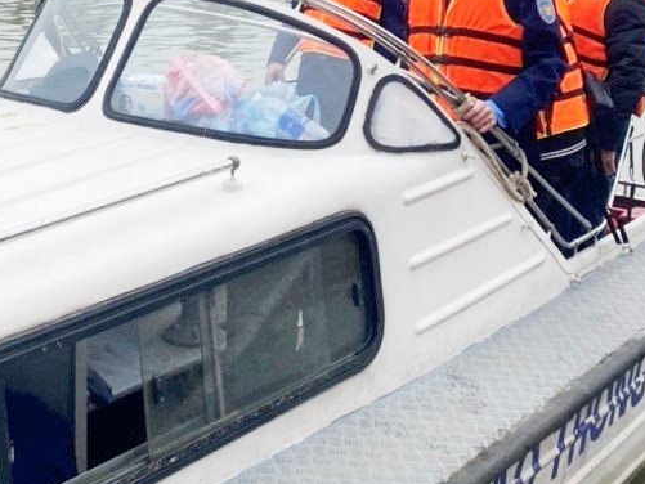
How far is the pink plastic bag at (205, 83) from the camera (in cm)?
407.6
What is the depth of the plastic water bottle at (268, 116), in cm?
395.3
